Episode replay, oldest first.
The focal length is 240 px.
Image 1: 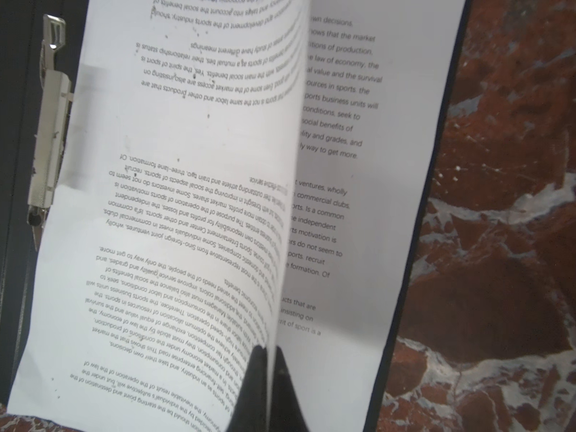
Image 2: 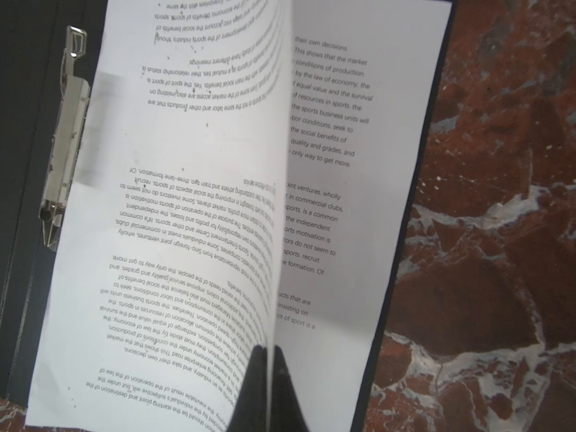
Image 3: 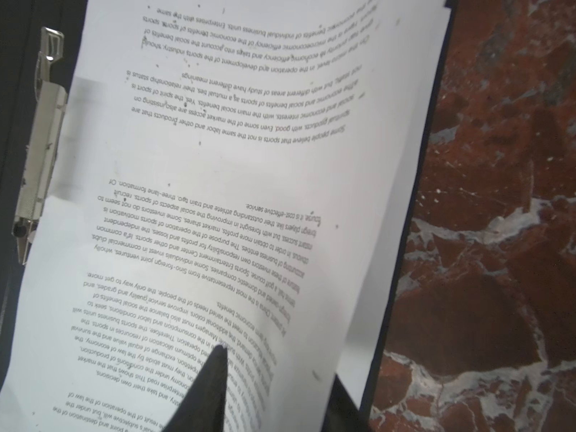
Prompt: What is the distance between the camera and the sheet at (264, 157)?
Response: 143 millimeters

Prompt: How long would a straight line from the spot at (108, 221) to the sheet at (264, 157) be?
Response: 102 millimeters

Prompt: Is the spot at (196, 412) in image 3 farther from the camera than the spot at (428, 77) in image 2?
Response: No

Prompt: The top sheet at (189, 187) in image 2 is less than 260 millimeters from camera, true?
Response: Yes

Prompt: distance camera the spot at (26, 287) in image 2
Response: 151 millimeters

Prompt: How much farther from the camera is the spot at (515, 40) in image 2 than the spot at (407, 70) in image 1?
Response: 21 millimeters

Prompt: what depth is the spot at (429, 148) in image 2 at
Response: 156 millimeters

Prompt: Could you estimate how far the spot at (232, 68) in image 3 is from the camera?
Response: 143 millimeters

